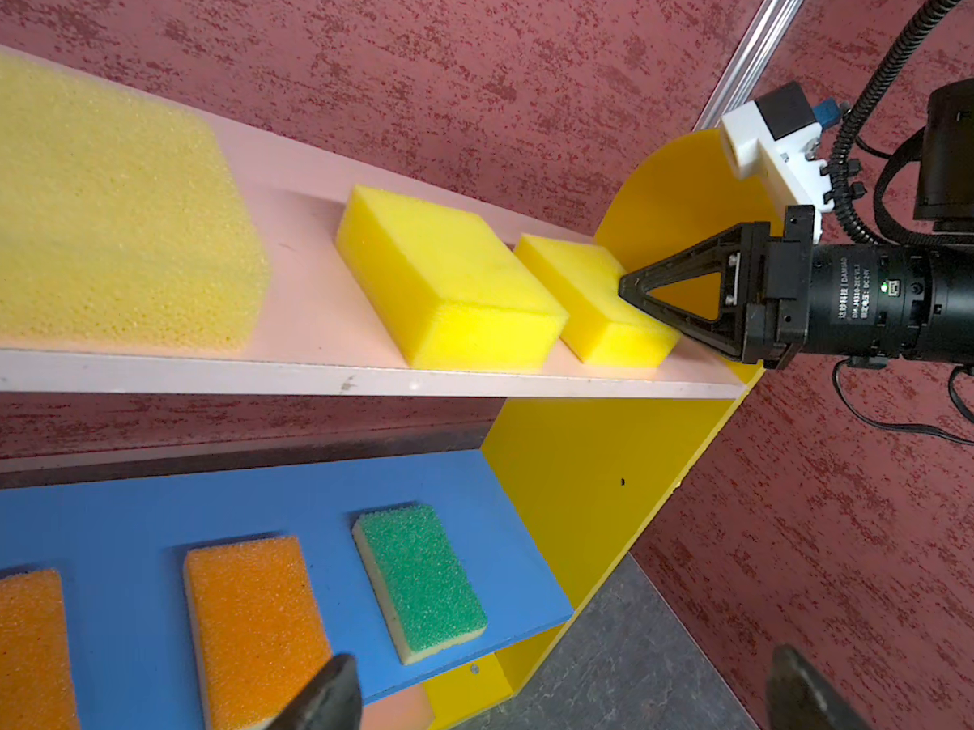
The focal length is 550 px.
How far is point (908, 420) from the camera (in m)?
0.655
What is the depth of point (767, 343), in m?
0.272
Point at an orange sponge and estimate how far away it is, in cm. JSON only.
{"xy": [258, 634], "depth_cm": 34.5}
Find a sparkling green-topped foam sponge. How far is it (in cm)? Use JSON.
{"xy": [431, 607], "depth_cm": 42.1}
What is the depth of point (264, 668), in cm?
33.2
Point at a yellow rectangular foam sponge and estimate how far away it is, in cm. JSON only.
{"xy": [609, 334], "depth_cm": 28.5}
